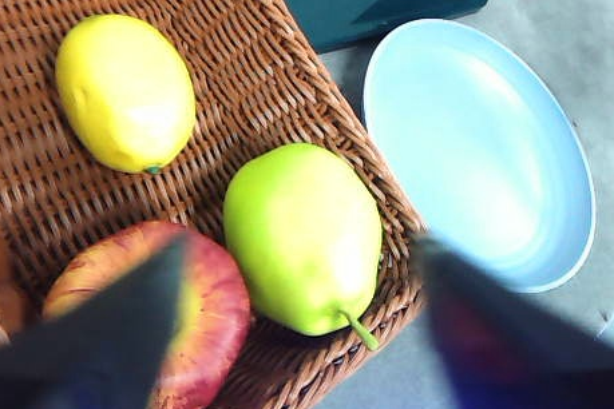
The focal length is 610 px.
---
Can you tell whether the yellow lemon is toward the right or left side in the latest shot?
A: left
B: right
A
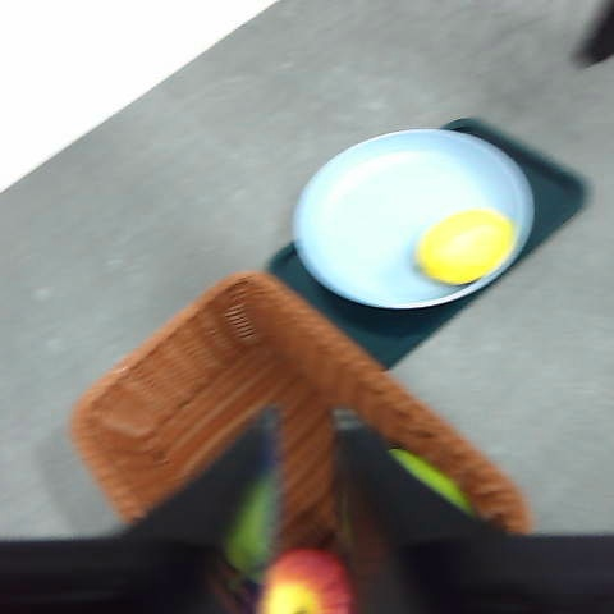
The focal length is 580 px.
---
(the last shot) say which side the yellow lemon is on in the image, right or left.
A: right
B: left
A
